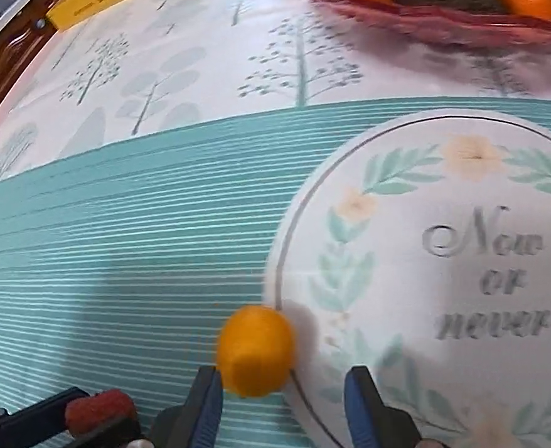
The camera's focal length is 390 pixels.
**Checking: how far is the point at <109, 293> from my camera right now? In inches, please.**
Approximately 8.0 in

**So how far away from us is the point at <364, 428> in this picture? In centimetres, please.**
Approximately 9.0 cm

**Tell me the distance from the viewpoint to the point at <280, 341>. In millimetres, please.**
Approximately 138 mm

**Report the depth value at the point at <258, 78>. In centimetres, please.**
Approximately 26.1 cm

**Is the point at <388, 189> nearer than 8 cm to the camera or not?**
No

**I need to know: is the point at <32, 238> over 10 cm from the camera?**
Yes

